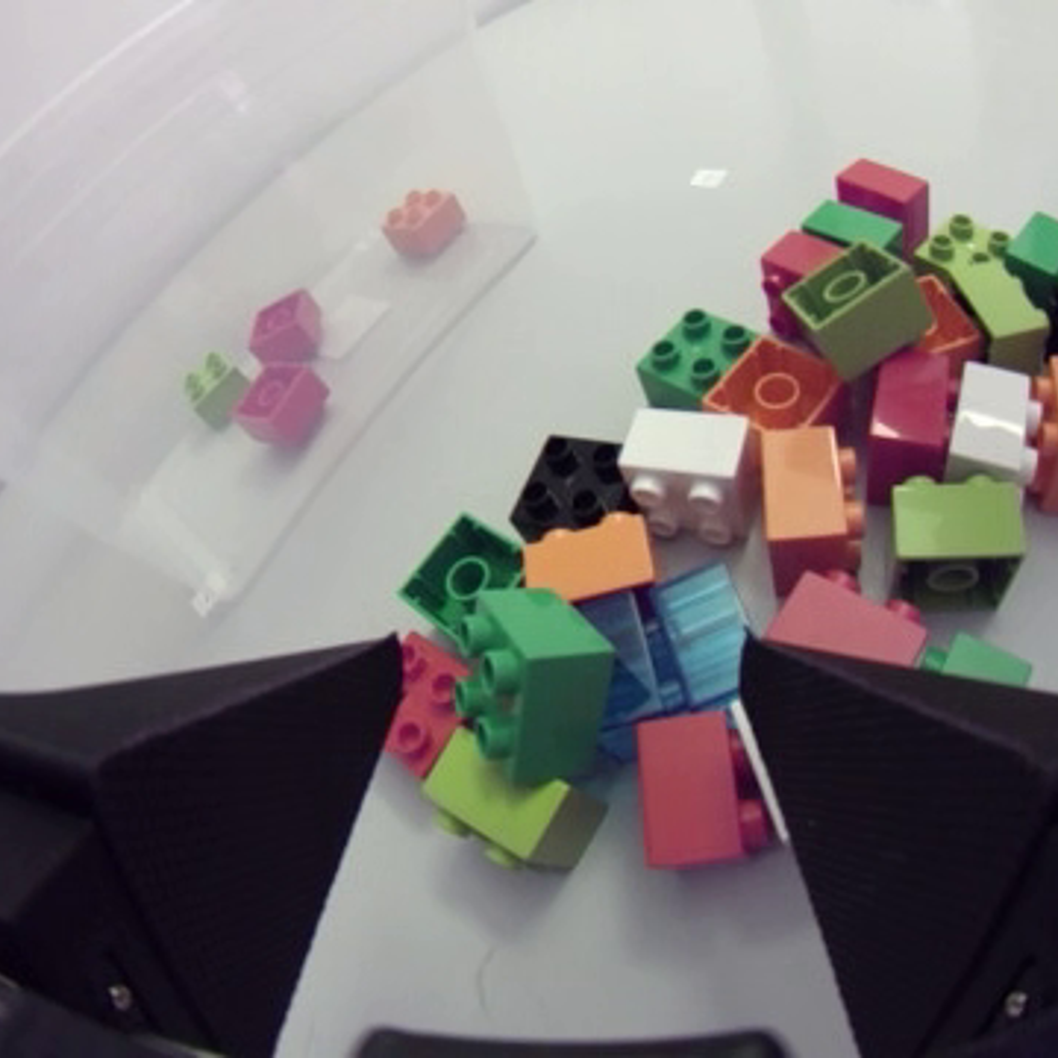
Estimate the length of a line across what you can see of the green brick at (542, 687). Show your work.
True size ≈ 2.7 cm
Edges: (469, 677), (603, 696)
Size in the image = √((603 − 469)² + (696 − 677)²) = 135 px
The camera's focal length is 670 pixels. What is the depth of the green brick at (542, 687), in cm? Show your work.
Depth = focal length × true size / size in the image = 670 × 2.7 / 135 = 13.4 cm
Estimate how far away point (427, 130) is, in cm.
23.0
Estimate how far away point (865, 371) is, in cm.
17.7
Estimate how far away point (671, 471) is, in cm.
16.8
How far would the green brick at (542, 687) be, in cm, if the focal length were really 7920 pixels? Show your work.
Depth = focal length × true size / size in the image = 7920 × 2.7 / 135 = 158.4 cm
